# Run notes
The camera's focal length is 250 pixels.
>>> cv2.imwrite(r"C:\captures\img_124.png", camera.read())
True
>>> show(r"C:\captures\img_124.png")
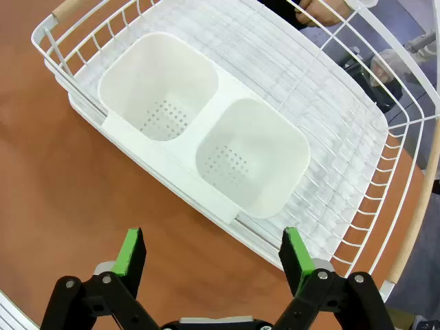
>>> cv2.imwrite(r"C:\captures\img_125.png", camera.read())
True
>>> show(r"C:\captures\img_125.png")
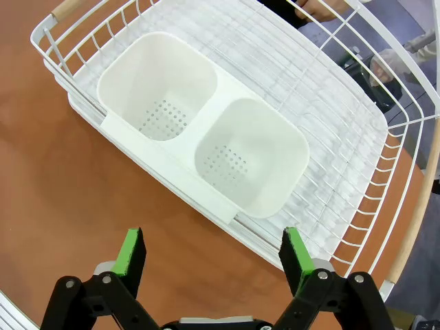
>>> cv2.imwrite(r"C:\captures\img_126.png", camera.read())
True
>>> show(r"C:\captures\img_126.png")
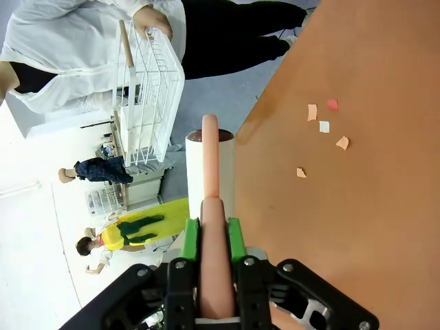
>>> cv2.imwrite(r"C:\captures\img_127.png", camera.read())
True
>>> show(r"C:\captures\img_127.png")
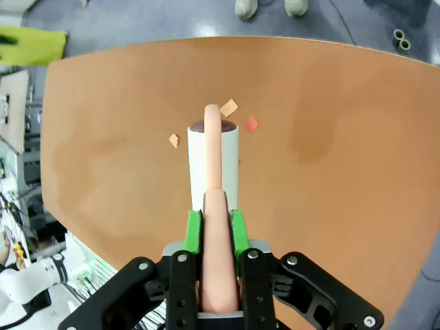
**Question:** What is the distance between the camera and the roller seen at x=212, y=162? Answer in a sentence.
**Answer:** Judging by eye, the roller seen at x=212, y=162 is 18.4 cm from the camera.

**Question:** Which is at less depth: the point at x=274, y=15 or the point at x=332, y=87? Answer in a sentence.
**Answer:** Weighing the point at x=274, y=15 against the point at x=332, y=87 for camera distance, the nearer is the point at x=332, y=87.

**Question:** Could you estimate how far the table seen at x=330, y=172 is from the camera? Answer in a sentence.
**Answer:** Looking through the camera, the table seen at x=330, y=172 is about 33.5 cm away.

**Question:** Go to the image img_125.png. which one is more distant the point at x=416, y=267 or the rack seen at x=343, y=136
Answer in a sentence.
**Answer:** Depth comparison of the point at x=416, y=267 and the rack seen at x=343, y=136: the farther is the point at x=416, y=267.

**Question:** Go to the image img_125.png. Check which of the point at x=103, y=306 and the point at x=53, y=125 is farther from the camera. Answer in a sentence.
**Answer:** Comparing the point at x=103, y=306 with the point at x=53, y=125, the object at greater depth is the point at x=53, y=125.

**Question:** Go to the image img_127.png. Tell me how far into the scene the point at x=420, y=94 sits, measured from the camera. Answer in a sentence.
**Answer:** The image puts the point at x=420, y=94 at a depth of 25.4 cm.

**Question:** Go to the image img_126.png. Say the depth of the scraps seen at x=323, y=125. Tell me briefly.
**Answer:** The depth of the scraps seen at x=323, y=125 is 41.4 cm.

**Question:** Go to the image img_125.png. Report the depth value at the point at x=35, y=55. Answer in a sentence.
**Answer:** The camera is separated from the point at x=35, y=55 by 27.5 cm.

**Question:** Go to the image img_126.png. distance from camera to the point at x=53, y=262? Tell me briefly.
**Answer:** The scene depth at the point at x=53, y=262 is 410.2 cm.

